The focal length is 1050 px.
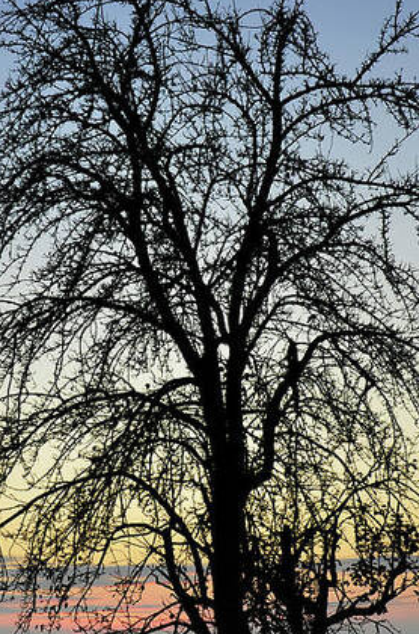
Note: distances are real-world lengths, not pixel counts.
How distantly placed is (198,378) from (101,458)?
7.89 ft

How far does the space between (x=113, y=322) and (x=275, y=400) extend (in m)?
2.78

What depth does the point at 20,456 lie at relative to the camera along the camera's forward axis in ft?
48.9

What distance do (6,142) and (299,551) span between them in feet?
24.9

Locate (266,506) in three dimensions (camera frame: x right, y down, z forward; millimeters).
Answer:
(878, 2919, 16097)

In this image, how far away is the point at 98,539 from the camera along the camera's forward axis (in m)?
14.9

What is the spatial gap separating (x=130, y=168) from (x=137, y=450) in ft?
14.6

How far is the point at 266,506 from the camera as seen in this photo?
16097 millimetres

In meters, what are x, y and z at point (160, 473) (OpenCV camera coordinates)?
(-0.74, 2.38, 15.89)

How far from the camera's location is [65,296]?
15.7m

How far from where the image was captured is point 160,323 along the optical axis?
1653 centimetres

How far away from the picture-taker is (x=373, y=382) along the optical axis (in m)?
16.1

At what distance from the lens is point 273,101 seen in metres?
16.8

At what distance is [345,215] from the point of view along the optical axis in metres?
16.6

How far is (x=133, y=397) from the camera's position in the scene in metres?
15.8

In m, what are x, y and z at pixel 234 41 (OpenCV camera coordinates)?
(0.37, -4.20, 16.63)

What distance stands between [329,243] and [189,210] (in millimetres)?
2233

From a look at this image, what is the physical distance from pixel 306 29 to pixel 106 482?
7.42 meters
